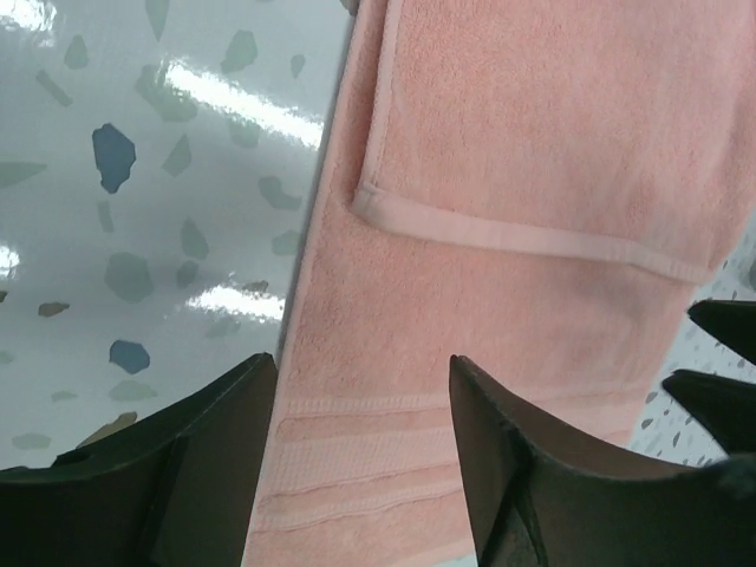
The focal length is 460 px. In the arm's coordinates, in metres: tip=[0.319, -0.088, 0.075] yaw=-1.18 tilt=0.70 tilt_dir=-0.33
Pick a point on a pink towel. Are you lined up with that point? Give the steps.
Pink towel: pixel (545, 160)
Spot straight below the gripper: (292, 299)
Gap right in the image ≈ 0.147 m
Gap up in the image ≈ 0.055 m
Image right, in the arm's axes = (cos(yaw), sin(yaw)) = (cos(-1.18), sin(-1.18)) = (0.381, -0.925)
Image up, in the arm's axes = (-sin(yaw), cos(yaw)) = (0.925, 0.381)
Move = gap right × image right + gap up × image up = 0.147 × (0.381, -0.925) + 0.055 × (0.925, 0.381) = (0.107, -0.115) m
Target = tip + move = (0.319, -0.088) + (0.107, -0.115) = (0.426, -0.203) m
Distance to move = √(0.107² + (-0.115)²) = 0.157 m
Lined up (within 0.02 m)? 0.157 ≥ 0.02, so no
